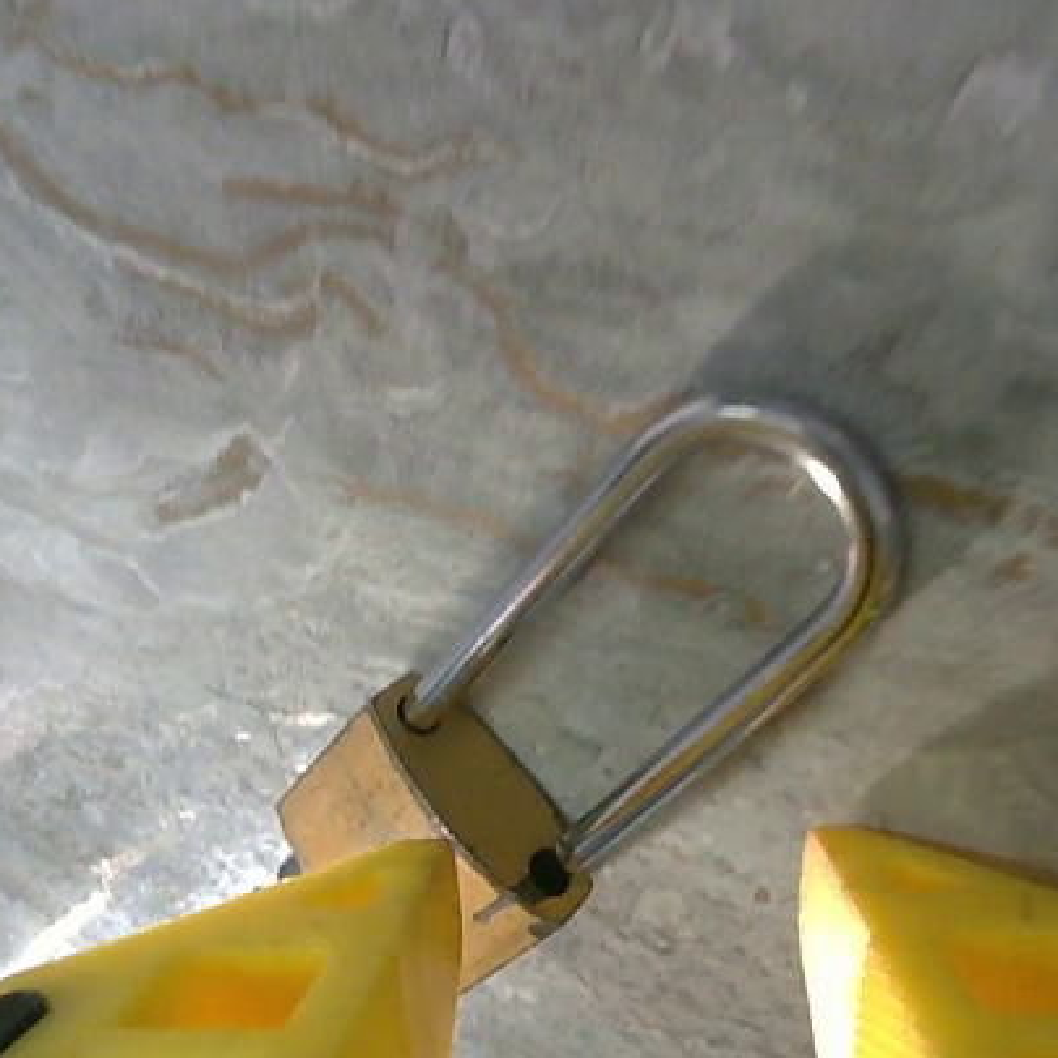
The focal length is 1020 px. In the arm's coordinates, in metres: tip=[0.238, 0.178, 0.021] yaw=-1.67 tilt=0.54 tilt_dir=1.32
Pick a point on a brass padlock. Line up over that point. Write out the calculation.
Brass padlock: at (424, 798)
Spot straight below the gripper: (683, 823)
Gap right in the image: about -0.022 m
Gap up in the image: about 0.002 m
Image right, in the arm's axes = (cos(yaw), sin(yaw)) = (cos(-1.67), sin(-1.67)) = (-0.099, -0.995)
Image up, in the arm's axes = (-sin(yaw), cos(yaw)) = (0.995, -0.099)
Move = gap right * image right + gap up * image up = -0.022 * (-0.099, -0.995) + 0.002 * (0.995, -0.099) = (0.004, 0.022) m
New position = tip + move = (0.238, 0.178) + (0.004, 0.022) = (0.242, 0.200) m
Distance to move = sqrt(0.004^2 + 0.022^2) = 0.022 m
Lined up before moving (within 0.02 m)? 0.022 >= 0.02, so no
